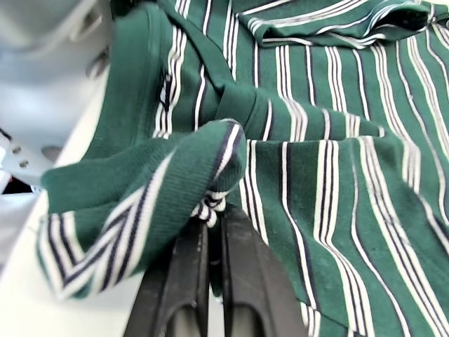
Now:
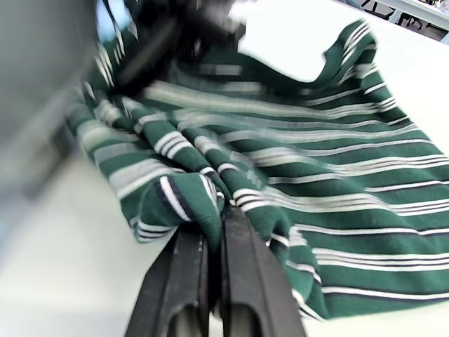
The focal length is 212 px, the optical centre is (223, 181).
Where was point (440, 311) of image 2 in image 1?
out of view
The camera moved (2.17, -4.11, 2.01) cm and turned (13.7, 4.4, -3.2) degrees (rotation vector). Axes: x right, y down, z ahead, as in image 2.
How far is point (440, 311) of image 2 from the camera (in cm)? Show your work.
Match in image 1: out of view, so can't triangulate
Depth ≈ 13.2 cm
